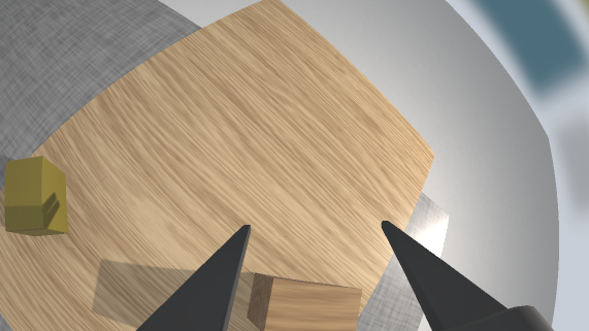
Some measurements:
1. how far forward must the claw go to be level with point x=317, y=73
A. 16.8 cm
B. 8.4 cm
A
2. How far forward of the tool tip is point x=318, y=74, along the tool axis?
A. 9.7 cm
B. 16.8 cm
B
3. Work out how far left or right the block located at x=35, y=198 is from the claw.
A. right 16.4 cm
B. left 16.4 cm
B
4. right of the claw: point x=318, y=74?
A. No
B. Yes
B
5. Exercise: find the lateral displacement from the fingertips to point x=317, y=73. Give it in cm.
right 1.2 cm
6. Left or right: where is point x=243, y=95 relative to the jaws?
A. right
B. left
B
